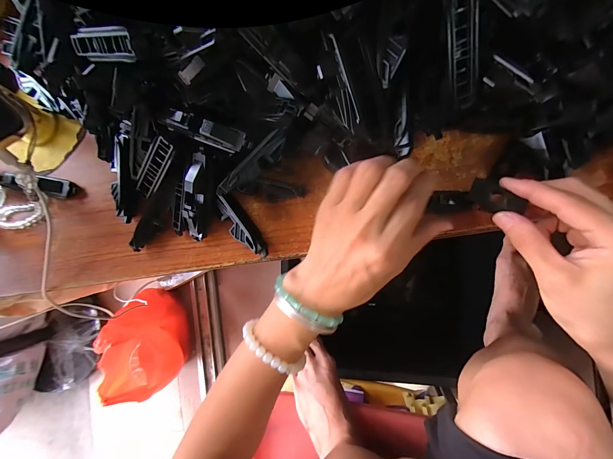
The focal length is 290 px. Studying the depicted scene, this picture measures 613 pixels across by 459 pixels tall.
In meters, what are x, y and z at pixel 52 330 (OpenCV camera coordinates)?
(-0.800, 0.319, 0.923)

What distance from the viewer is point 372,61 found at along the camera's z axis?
198mm

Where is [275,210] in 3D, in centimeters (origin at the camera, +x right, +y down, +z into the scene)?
(-2.8, -1.8, 26.9)

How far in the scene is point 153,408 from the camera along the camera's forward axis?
3.694 ft

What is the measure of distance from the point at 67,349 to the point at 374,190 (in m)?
1.113

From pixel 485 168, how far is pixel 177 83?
0.259m

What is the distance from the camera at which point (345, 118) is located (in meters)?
0.194

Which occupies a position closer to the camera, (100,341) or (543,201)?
(543,201)

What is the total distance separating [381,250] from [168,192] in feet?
0.640

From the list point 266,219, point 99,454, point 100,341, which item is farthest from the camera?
point 99,454

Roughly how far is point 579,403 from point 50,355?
1228mm

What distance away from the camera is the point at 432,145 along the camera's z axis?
256 millimetres

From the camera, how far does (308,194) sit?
267mm

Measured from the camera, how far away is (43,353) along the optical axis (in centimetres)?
88.6

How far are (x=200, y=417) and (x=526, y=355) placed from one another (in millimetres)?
268

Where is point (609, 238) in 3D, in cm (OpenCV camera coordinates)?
(17.8, 0.5, 17.2)

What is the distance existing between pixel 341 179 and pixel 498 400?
0.176m

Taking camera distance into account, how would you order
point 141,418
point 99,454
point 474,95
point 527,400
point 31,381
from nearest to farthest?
1. point 527,400
2. point 474,95
3. point 31,381
4. point 99,454
5. point 141,418

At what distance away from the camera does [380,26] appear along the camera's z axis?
195 mm

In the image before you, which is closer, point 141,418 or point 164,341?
point 164,341

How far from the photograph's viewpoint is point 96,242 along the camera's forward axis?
0.296 metres

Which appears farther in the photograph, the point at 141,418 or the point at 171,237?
the point at 141,418

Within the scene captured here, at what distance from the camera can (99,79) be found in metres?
0.234
